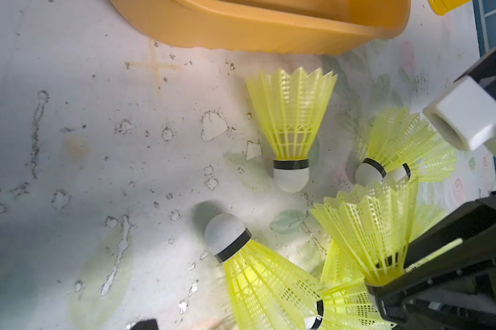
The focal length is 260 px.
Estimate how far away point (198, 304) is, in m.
0.173
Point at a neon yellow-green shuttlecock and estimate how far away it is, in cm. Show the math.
Position in the image: (367, 219)
Endpoints: (343, 251), (417, 193)
Size in pixels = √((417 − 343)² + (251 − 193)²) = 94 px
Actual size ≈ 5.7 cm
Depth = focal length × actual size / size in pixels = 260 × 5.7 / 94 = 15.8 cm
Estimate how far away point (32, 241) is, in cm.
12.7
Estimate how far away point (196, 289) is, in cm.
17.2
